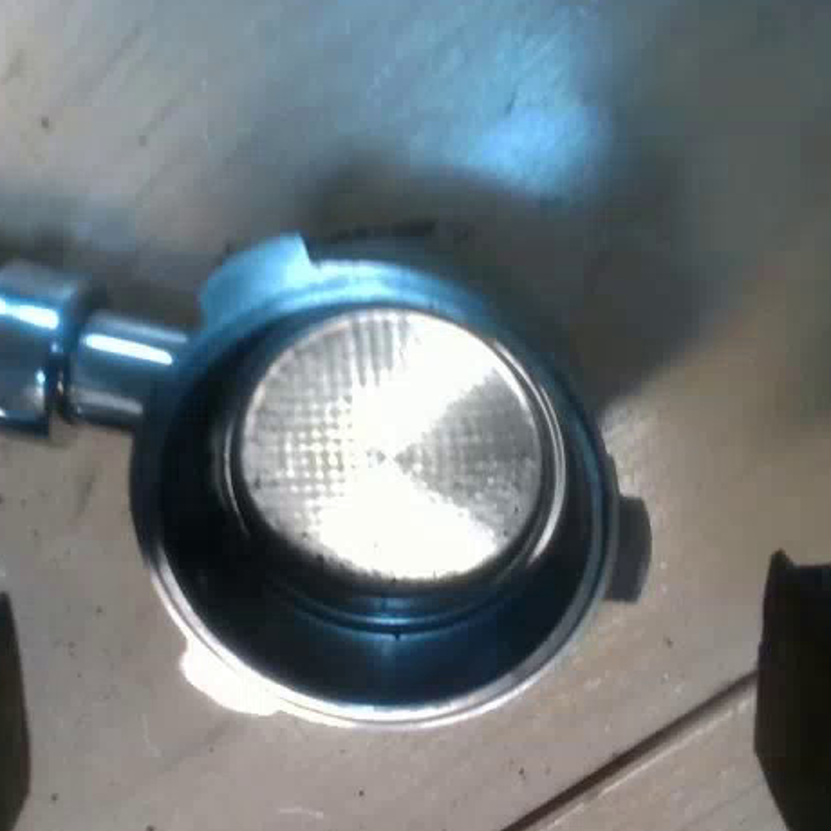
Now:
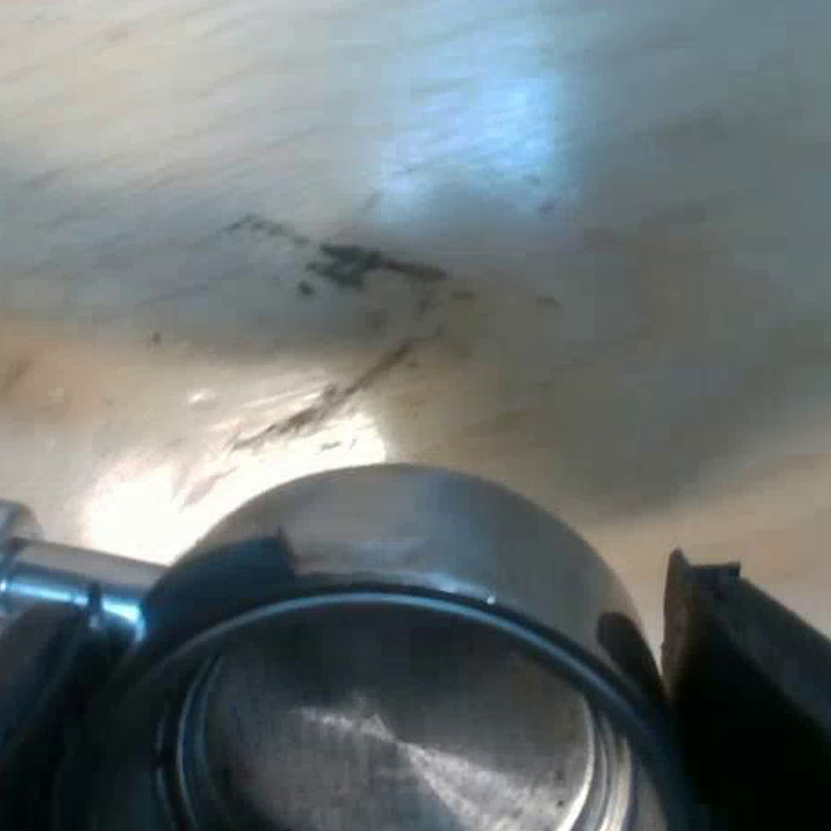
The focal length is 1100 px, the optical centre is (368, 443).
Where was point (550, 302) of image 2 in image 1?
[551, 206]
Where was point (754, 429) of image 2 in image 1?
[829, 246]
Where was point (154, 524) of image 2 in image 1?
hidden
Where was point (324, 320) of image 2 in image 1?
hidden
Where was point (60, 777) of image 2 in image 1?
on the gripper
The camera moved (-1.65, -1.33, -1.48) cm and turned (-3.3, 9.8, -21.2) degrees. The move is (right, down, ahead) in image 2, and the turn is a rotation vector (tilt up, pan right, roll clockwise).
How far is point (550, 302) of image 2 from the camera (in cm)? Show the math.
Same point in image 1: (551, 206)
Lens distortion: small
Corrected for the turn = (551, 206) rotated by (3.3, -9.8, 21.2) degrees = (450, 193)
Disparity in y = 193 - 302 = -109 px
Pixels from centre = 193 - 443 = -250 px
Depth = (focal length * move down - pixels from centre * move ahead) / disparity = (1100 * (-1.33) - (-250) * (-1.48)) / (-109) = (-1463 - 370) / (-109) = -1833 / (-109) = 16.8 cm
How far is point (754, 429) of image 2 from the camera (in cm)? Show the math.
Same point in image 1: (829, 246)
Lens distortion: small
Corrected for the turn = (829, 246) rotated by (3.3, -9.8, 21.2) degrees = (675, 333)
Disparity in y = 333 - 429 = -96 px
Pixels from centre = 333 - 443 = -110 px
Depth = (focal length * move down - pixels from centre * move ahead) / disparity = (1100 * (-1.33) - (-110) * (-1.48)) / (-96) = (-1463 - 162.8) / (-96) = -1625.8 / (-96) = 16.9 cm
